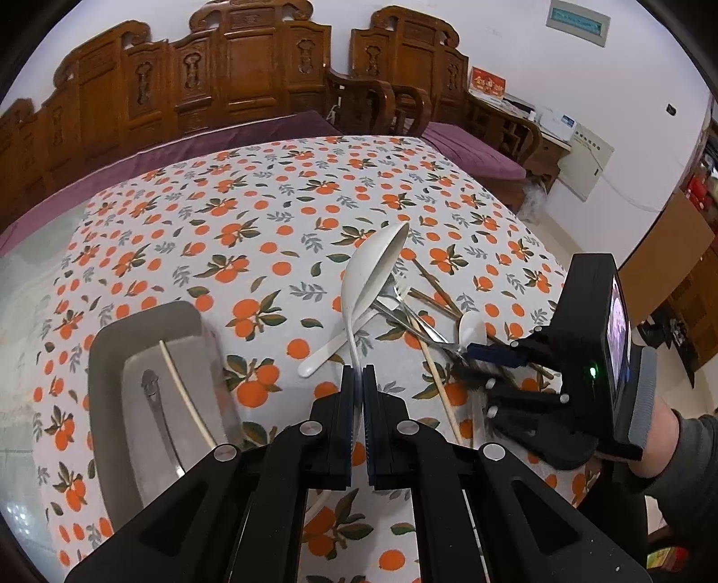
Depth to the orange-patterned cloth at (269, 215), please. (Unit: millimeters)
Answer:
~355 millimeters
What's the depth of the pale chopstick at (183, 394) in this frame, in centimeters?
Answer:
~19.9 centimeters
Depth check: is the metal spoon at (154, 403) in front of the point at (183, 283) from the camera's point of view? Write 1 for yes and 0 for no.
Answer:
1
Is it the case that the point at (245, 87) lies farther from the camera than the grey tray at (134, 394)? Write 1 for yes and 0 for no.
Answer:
1
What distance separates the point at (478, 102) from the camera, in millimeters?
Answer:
~1080 millimeters
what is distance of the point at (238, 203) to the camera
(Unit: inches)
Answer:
~14.4 inches
